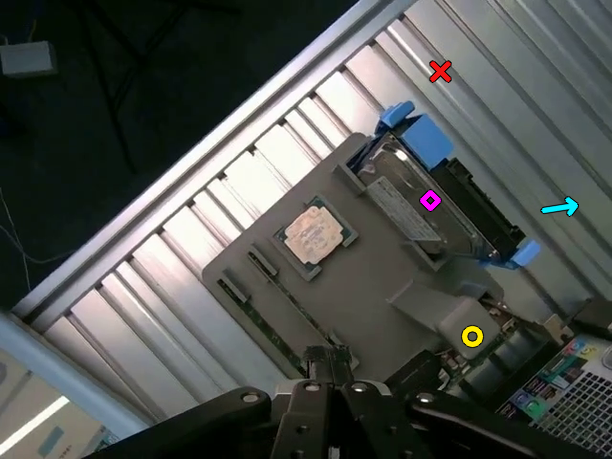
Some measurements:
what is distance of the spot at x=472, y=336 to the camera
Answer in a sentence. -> That's 223 millimeters.
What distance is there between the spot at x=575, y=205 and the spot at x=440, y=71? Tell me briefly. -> Around 190 millimeters, point to point.
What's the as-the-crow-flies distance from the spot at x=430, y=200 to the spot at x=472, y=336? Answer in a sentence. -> The distance is about 85 millimeters.
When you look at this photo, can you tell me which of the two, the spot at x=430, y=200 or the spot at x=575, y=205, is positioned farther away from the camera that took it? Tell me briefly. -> the spot at x=575, y=205
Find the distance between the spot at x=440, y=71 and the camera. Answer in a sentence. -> It's about 372 millimeters away.
